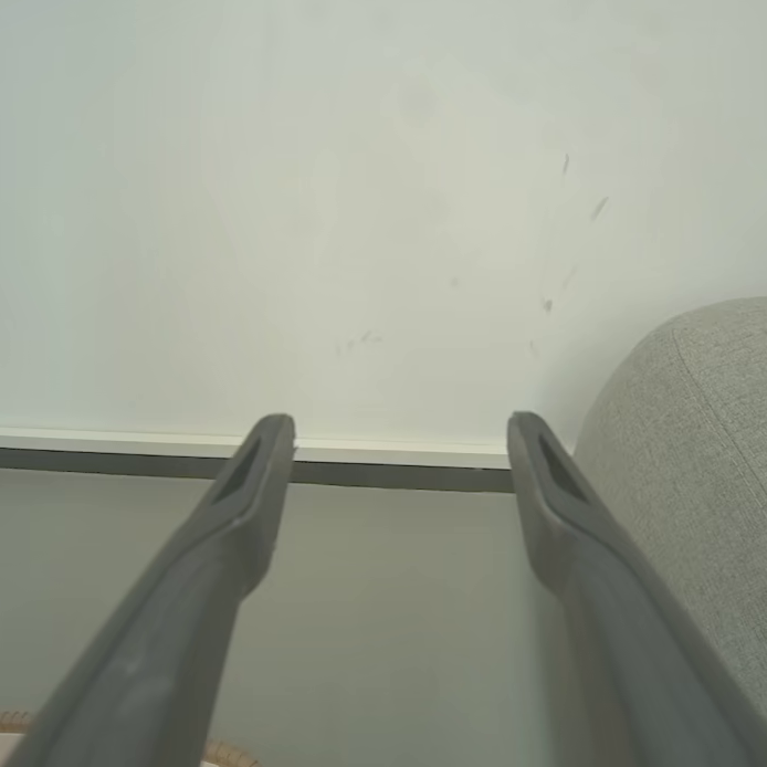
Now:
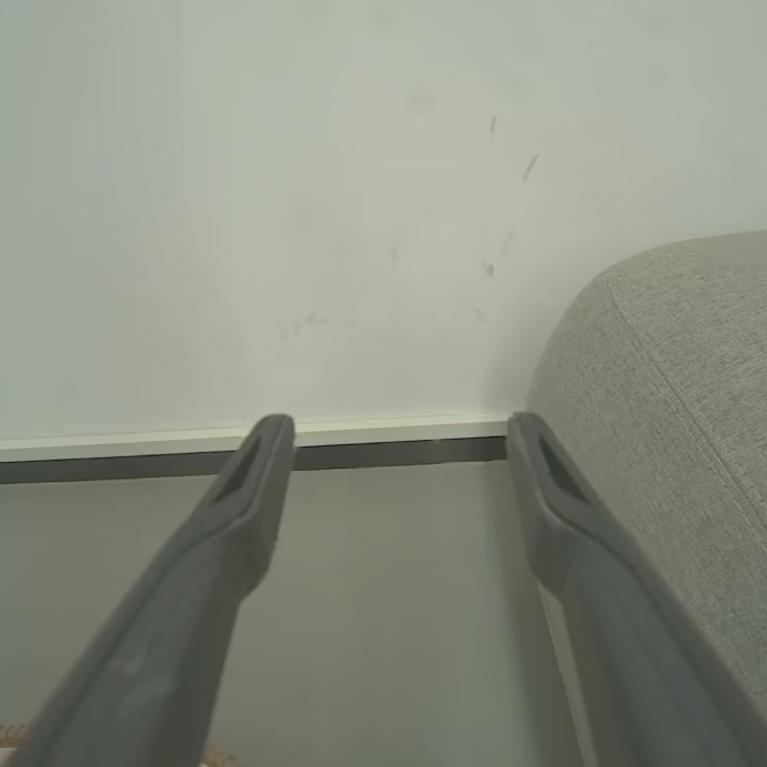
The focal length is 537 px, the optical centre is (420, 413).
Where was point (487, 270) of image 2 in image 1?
[546, 307]
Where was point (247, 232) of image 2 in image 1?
[314, 253]
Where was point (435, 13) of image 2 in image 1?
[520, 58]
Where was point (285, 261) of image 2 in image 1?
[348, 283]
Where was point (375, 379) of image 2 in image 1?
[422, 404]
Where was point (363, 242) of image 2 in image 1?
[425, 271]
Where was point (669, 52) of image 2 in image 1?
[749, 108]
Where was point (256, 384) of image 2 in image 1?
[307, 398]
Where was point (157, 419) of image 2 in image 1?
[207, 423]
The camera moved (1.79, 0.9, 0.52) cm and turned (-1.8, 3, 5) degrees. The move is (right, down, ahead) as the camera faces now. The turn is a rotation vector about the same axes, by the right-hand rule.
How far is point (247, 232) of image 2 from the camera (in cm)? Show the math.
In image 1: (314, 253)
Lens distortion: small
Corrected for the turn = (314, 253) rotated by (1.8, -3, -5) degrees = (269, 244)
Disparity in x = 269 - 247 = 22 px
Pixels from centre = 269 - 420 = -151 px
Depth = (focal length * move right - pixels from centre * move ahead) / disparity = (537 * 1.79 - (-151) * 0.52) / 22 = (961.23 - (-78.52)) / 22 = 1039.75 / 22 = 47.3 cm
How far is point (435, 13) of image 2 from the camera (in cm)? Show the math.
In image 1: (520, 58)
Lens distortion: small
Corrected for the turn = (520, 58) rotated by (1.8, -3, -5) degrees = (461, 30)
Disparity in x = 461 - 435 = 26 px
Pixels from centre = 461 - 420 = 41 px
Depth = (focal length * move right - pixels from centre * move ahead) / disparity = (537 * 1.79 - 41 * 0.52) / 26 = (961.23 - 21.32) / 26 = 939.91 / 26 = 36.2 cm
